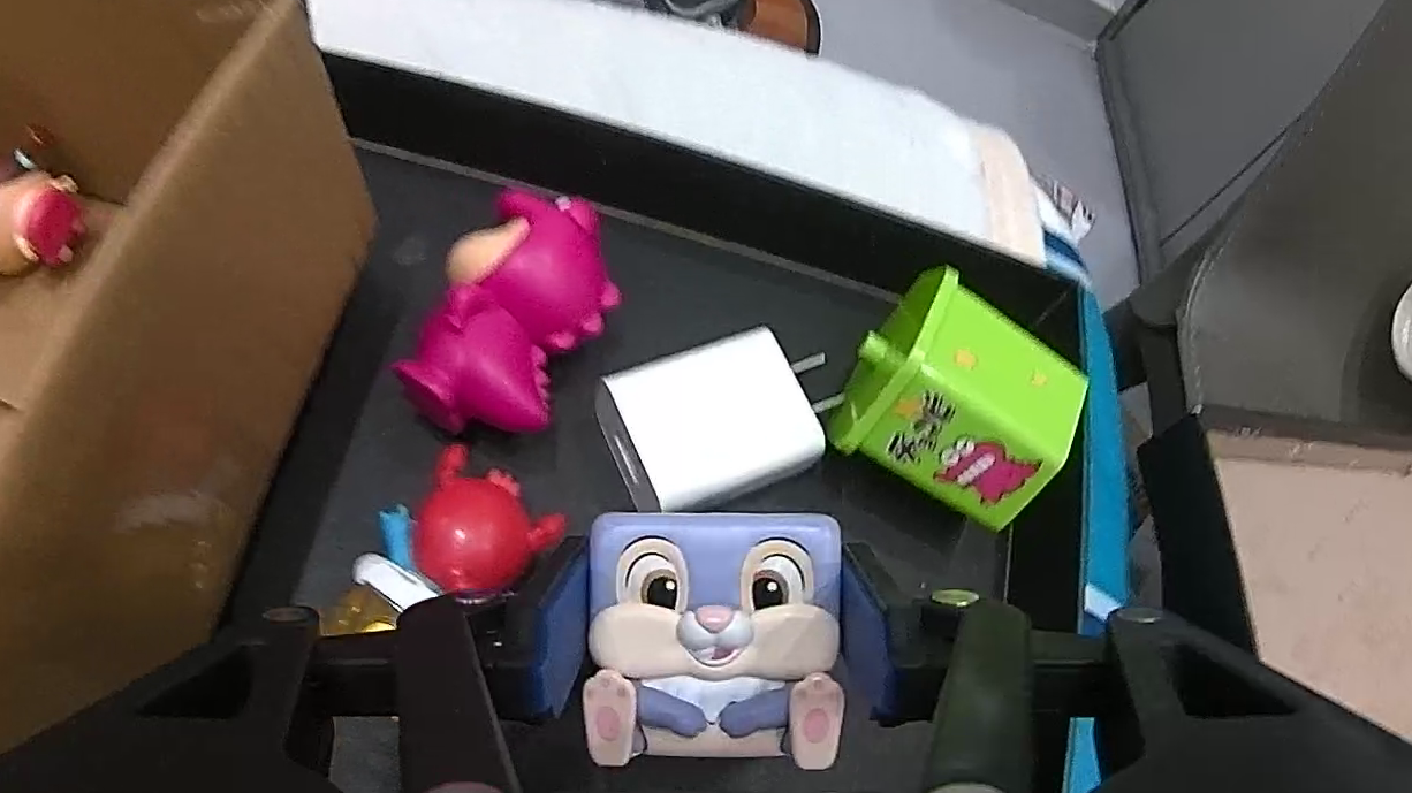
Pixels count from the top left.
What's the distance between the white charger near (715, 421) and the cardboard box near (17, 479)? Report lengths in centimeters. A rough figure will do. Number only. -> 16
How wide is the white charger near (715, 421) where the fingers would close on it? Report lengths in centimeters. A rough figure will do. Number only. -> 5
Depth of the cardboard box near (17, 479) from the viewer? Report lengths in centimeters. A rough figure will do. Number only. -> 9
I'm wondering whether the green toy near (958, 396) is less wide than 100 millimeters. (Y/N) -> Y.
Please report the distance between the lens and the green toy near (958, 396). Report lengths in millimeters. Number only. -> 200
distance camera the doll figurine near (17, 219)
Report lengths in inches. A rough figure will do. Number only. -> 7
